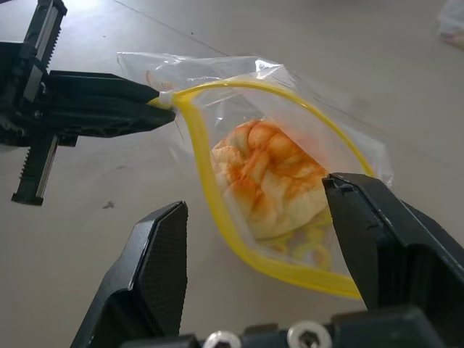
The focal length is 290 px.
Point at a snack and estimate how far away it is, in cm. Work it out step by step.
Location: (263, 170)
Edges: (233, 129), (305, 223)
Span in pixels = √((305 − 233)² + (223 − 129)²) = 118 px
Real span ≈ 8.1 cm
Distance = focal length × real span ÷ span in pixels = 290 × 8.1 ÷ 118 = 19.9 cm
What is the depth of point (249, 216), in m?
0.172
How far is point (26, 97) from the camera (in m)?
0.139
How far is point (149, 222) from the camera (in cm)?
8.0
